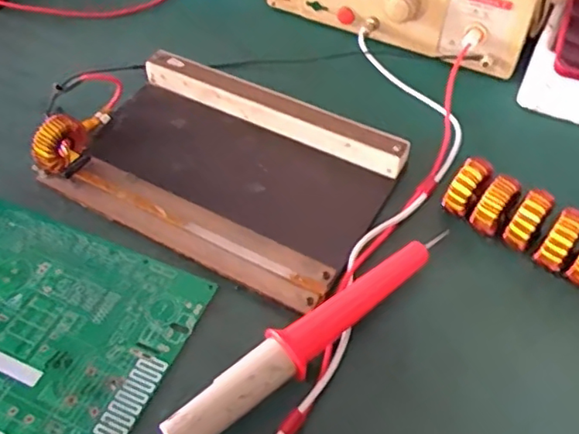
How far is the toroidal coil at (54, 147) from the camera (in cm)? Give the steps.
Edge pixels: (80, 121), (36, 165)
True span ≈ 5.7 cm
Span in pixels = sqrt((80 - 36)^2 + (165 - 121)^2) = 62 px
Focal length ≈ 580 px
Distance from the camera = focal length * true span / span in pixels = 580 * 5.7 / 62 = 53.3 cm
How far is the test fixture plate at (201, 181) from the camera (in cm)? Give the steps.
Edge pixels: (102, 115), (355, 242)
True span ≈ 27.0 cm
Span in pixels = sqrt((355 - 102)^2 + (242 - 115)^2) = 283 px
Distance from the camera = focal length * true span / span in pixels = 580 * 27.0 / 283 = 55.3 cm
